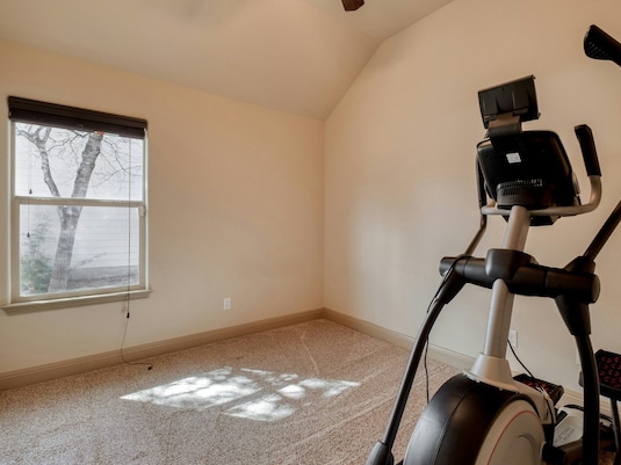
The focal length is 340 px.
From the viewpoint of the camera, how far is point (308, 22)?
2.86 metres

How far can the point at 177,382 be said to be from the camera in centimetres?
242

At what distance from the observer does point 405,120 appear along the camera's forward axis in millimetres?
2989

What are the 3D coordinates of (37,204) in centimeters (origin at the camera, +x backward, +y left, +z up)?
(-244, 195, 20)

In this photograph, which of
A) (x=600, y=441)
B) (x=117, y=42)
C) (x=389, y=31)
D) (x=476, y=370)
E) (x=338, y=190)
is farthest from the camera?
(x=338, y=190)

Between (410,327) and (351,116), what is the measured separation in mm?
2214

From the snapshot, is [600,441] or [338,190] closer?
[600,441]

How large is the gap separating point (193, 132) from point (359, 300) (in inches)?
90.0

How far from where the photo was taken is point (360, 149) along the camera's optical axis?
3466mm

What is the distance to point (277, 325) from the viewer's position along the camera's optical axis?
3589 mm

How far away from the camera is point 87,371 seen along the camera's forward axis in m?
2.56

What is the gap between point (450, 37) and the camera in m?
2.64

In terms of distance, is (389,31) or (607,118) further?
(389,31)

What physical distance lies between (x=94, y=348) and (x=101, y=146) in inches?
61.9

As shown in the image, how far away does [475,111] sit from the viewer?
248cm

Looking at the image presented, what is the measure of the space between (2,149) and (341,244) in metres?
2.88

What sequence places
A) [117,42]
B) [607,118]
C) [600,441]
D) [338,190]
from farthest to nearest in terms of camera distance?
1. [338,190]
2. [117,42]
3. [607,118]
4. [600,441]

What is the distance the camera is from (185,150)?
2.98 metres

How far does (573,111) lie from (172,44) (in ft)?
9.35

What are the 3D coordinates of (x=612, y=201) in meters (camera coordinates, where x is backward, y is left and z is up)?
(-1.88, -1.72, 0.18)

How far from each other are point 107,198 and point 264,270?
1549 mm

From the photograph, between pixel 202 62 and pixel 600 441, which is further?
pixel 202 62

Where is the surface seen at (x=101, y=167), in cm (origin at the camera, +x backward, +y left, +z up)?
(-270, 166, 52)
